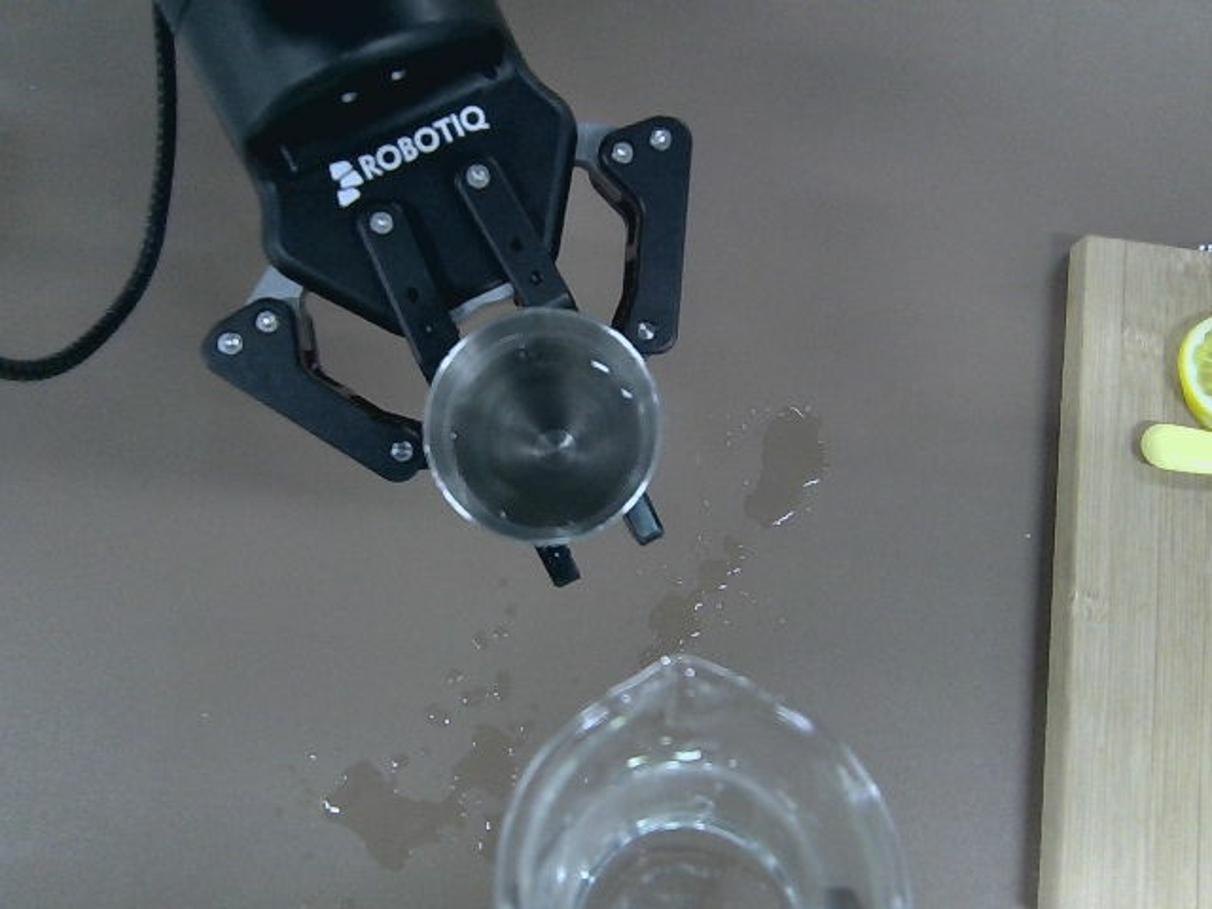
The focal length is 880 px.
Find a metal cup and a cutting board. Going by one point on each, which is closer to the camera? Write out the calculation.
Metal cup: pixel (540, 408), depth ≈ 18.3 cm
Cutting board: pixel (1129, 652), depth ≈ 40.5 cm
Comparison: 18.3 < 40.5
Closer: metal cup
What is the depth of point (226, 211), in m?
0.451
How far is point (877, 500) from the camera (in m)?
0.432
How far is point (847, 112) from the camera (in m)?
0.469
